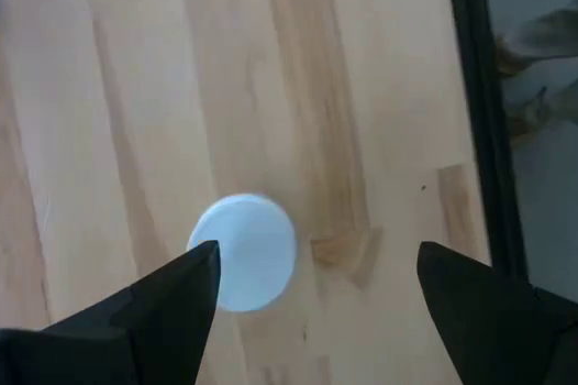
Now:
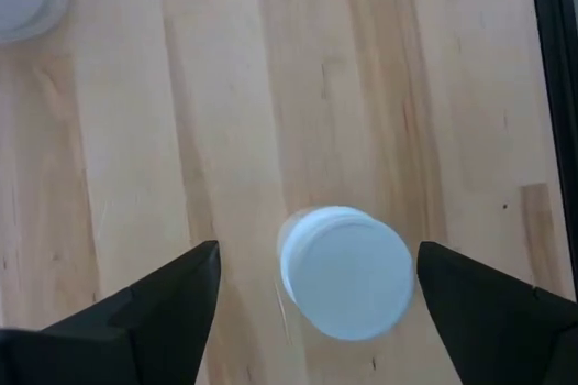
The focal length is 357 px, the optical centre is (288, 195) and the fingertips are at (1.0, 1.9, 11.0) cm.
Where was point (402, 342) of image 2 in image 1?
[329, 313]
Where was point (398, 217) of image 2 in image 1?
[321, 201]
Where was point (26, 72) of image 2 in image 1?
out of view
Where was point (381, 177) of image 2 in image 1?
[306, 165]
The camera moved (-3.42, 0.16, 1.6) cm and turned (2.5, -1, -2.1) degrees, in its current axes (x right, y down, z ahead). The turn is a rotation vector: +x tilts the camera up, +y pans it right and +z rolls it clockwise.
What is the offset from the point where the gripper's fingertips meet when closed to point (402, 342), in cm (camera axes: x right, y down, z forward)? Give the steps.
Match in image 1: (329, 313)
Lens distortion: small
Corrected for the turn = (329, 313) rotated by (-2.5, 1, 2.1) degrees = (331, 332)
Shift in x = 331 - 402 = -71 px
Pixels from centre = 331 - 288 = 43 px
Depth = (focal length · move right - pixels from centre · move ahead) / shift = (357 · (-3.42) - 43 · 1.6) / (-71) = (-1220.94 - 68.8) / (-71) = -1289.74 / (-71) = 18.2 cm
Right of the camera = (x - centre x) · depth / focal length = (402 - 288) · 18.2 / 357 = 5.8 cm
Down from the camera = (y - centre y) · depth / focal length = (342 - 195) · 18.2 / 357 = 7.5 cm
From the fingertips = (right, down, depth) - fingertips = (5.8, 7.5, 18.2) - (1.0, 1.9, 11.0) = (4.8, 5.6, 7.2) cm
Between the fingers? no
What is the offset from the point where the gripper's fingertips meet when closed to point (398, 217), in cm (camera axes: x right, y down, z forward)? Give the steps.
Match in image 1: (321, 201)
Lens distortion: small
Corrected for the turn = (321, 201) rotated by (-2.5, 1, 2.1) degrees = (327, 218)
Shift in x = 327 - 398 = -71 px
Pixels from centre = 327 - 288 = 39 px
Depth = (focal length · move right - pixels from centre · move ahead) / shift = (357 · (-3.42) - 39 · 1.6) / (-71) = (-1220.94 - 62.4) / (-71) = -1283.34 / (-71) = 18.1 cm
Right of the camera = (x - centre x) · depth / focal length = (398 - 288) · 18.1 / 357 = 5.6 cm
Down from the camera = (y - centre y) · depth / focal length = (217 - 195) · 18.1 / 357 = 1.1 cm
From the fingertips = (right, down, depth) - fingertips = (5.6, 1.1, 18.1) - (1.0, 1.9, 11.0) = (4.6, -0.8, 7.1) cm
Between the fingers? no
